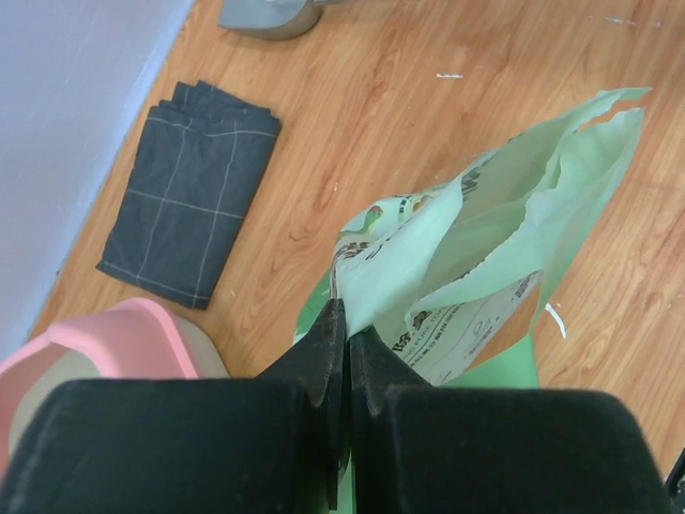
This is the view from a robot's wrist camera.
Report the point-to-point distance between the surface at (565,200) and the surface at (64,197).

26.0in

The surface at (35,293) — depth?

The camera is 24.0in from the surface at (35,293).

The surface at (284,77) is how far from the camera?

19.4in.

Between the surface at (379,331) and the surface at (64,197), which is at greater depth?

The surface at (64,197) sits farther back.

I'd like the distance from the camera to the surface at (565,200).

Estimated at 5.1in.

